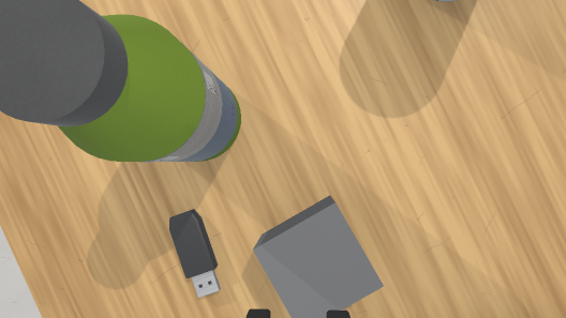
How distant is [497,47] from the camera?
24.1 centimetres

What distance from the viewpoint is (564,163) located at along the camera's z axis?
0.783 ft

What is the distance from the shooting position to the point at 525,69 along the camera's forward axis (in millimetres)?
240

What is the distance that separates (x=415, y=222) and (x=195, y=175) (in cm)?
12.3

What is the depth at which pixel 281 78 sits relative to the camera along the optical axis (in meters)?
0.246

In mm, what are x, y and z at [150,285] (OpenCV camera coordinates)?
(-73, 70, 249)

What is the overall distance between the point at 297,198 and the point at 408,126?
0.072 meters

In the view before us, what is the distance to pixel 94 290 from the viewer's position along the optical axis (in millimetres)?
251

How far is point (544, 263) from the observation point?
239 millimetres

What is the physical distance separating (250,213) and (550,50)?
18.5cm

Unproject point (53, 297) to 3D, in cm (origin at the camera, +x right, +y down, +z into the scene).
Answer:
(-12.8, 7.7, 25.2)

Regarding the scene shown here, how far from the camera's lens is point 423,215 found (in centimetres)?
24.2

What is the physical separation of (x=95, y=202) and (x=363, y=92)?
16.0cm

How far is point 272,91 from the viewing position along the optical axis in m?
0.247
